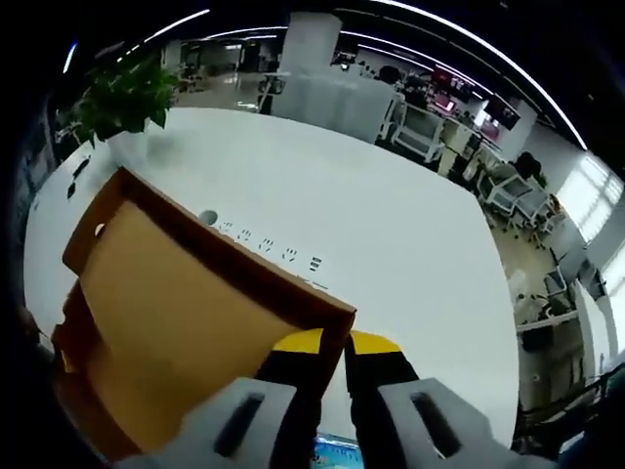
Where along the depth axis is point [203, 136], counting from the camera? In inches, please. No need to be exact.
21 inches
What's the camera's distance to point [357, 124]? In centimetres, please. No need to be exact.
74 centimetres
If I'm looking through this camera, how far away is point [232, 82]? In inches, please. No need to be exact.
133 inches
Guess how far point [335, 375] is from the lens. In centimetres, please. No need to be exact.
22 centimetres
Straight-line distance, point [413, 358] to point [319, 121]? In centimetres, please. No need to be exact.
86 centimetres
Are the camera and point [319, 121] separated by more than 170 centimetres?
Nope
